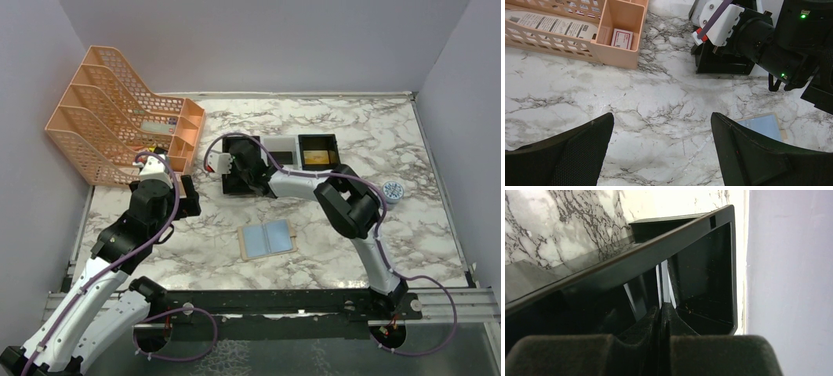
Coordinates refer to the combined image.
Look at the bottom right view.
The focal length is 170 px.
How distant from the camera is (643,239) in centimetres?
14.1

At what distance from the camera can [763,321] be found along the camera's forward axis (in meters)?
0.471

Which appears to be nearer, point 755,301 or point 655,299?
point 655,299

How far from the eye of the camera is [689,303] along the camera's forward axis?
18.9 centimetres

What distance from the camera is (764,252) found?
1.263 feet

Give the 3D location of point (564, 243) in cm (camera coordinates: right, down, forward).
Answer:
(-7.1, -2.7, 11.3)

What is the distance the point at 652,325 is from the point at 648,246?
1.69 inches

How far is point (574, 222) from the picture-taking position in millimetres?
115

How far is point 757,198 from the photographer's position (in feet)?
1.128

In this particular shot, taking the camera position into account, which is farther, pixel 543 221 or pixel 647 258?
pixel 543 221

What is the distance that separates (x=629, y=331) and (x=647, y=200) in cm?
12.6

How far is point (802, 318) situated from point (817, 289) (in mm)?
84

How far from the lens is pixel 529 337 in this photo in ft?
0.113

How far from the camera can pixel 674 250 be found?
0.261 feet

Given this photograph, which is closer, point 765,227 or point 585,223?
point 585,223

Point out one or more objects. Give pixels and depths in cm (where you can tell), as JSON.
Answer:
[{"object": "thin pale card", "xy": [664, 287]}, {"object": "black tray", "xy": [679, 233], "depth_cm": 7.9}]

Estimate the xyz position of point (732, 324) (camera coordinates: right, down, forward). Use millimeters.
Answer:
(60, 39, 160)

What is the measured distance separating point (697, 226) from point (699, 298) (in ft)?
0.327
